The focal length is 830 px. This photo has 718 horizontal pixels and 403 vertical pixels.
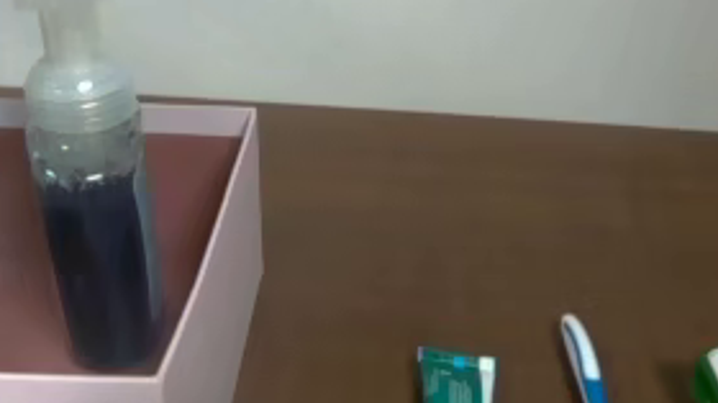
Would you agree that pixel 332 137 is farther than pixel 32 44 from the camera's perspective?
No

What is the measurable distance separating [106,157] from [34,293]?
125 mm

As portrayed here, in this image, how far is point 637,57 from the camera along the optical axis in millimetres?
601

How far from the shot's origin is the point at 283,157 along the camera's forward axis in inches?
22.20

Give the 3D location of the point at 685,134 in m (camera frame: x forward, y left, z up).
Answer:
(0.609, -0.238, 0.049)

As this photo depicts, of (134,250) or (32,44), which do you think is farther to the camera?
(32,44)

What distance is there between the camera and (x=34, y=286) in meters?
0.422

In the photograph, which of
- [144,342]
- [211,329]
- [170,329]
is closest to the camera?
[211,329]

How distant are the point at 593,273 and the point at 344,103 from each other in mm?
263

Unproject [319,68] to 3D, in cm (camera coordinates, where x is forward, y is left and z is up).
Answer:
(63.0, 3.0, 10.1)

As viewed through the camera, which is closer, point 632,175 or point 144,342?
point 144,342

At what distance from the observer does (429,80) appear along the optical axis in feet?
2.056

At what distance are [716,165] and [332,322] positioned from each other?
0.313 meters

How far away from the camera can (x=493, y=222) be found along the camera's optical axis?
1.618 ft

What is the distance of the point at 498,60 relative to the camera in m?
0.613

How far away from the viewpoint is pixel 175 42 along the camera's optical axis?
63.2 centimetres

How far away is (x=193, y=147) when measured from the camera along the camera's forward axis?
1.317ft

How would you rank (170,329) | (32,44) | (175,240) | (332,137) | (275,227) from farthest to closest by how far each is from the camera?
(32,44), (332,137), (275,227), (175,240), (170,329)

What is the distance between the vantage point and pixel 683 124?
0.621 metres

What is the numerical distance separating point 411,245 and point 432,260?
0.060 ft

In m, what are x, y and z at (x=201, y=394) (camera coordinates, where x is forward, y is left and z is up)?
(0.289, 0.055, -0.067)

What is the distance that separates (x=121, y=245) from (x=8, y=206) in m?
0.111

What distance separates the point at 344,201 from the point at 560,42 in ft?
0.696
